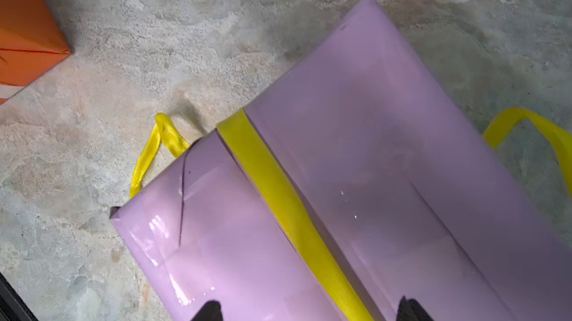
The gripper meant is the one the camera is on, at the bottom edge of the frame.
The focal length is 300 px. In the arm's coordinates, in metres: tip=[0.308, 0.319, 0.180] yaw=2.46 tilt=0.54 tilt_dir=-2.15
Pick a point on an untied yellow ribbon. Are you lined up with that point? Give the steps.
Untied yellow ribbon: at (284, 206)
Where the gripper would land: (310, 276)
Gap right in the image: about -0.012 m
Gap up in the image: about 0.029 m
Image right, in the arm's axes = (cos(yaw), sin(yaw)) = (cos(2.46), sin(2.46)) = (-0.777, 0.630)
Image up, in the arm's axes = (-sin(yaw), cos(yaw)) = (-0.630, -0.777)
Move = gap right * image right + gap up * image up = -0.012 * (-0.777, 0.630) + 0.029 * (-0.630, -0.777) = (-0.009, -0.030) m
Goal = tip + move = (0.308, 0.319) + (-0.009, -0.030) = (0.299, 0.289) m
Distance to move = sqrt((-0.009)^2 + (-0.030)^2) = 0.031 m
Lined up (within 0.02 m)? 0.031 >= 0.02, so no
